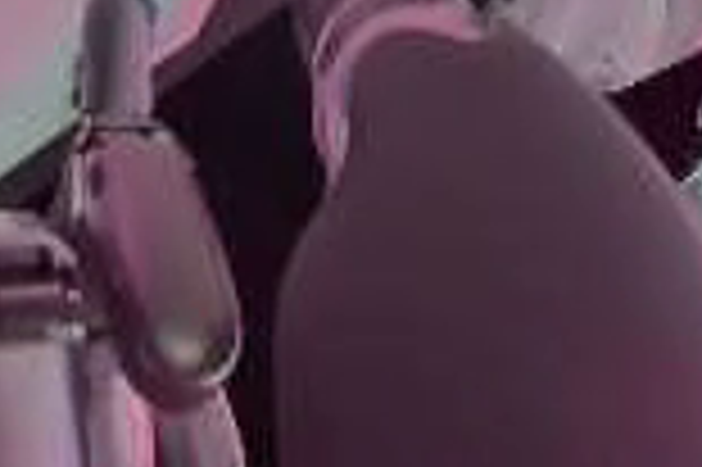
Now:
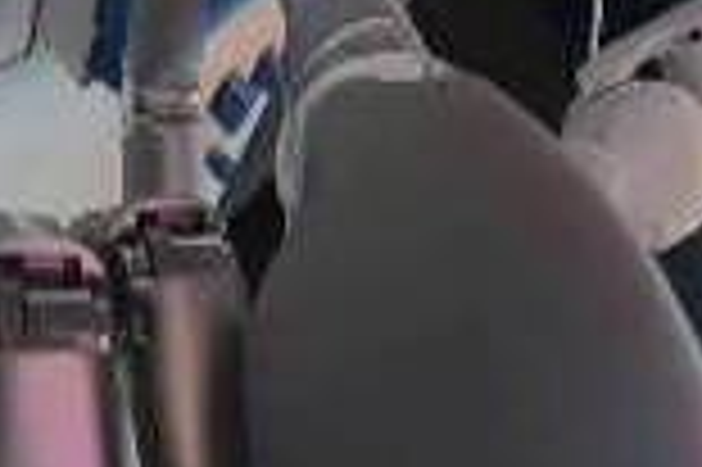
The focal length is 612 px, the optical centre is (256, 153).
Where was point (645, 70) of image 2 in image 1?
out of view
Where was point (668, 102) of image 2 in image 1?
out of view
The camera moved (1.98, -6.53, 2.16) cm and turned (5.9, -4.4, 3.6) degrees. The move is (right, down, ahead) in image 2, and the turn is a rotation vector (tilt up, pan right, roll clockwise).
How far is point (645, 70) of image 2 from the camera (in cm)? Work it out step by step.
Match in image 1: out of view, so can't triangulate
Depth ~ 33.0 cm
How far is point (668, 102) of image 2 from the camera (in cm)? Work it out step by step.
Match in image 1: out of view, so can't triangulate
Depth ~ 30.5 cm
